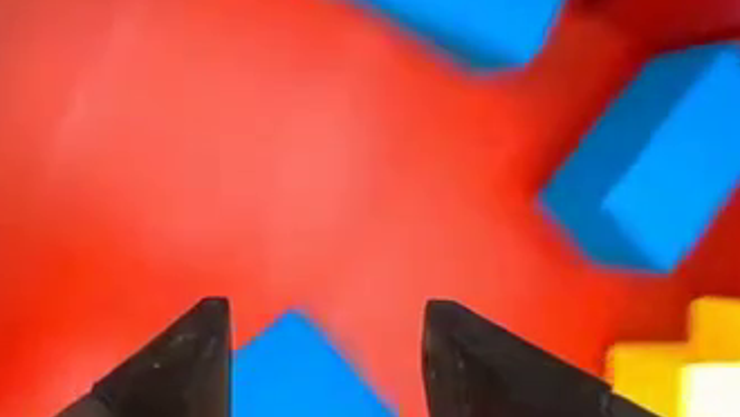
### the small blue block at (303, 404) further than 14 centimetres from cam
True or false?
True

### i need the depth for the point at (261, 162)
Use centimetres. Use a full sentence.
The point at (261, 162) is at a depth of 19.2 centimetres.

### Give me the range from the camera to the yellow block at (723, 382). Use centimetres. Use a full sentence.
In this image, the depth of the yellow block at (723, 382) is roughly 21.5 centimetres.

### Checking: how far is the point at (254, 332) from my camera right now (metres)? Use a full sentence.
From the viewpoint of this photo, the point at (254, 332) is 0.191 metres away.

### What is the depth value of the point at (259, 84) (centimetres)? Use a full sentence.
Looking through the camera, the point at (259, 84) is about 19.2 centimetres away.

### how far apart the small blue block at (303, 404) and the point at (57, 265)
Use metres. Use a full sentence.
As the crow flies, the small blue block at (303, 404) to the point at (57, 265) is 0.069 metres.

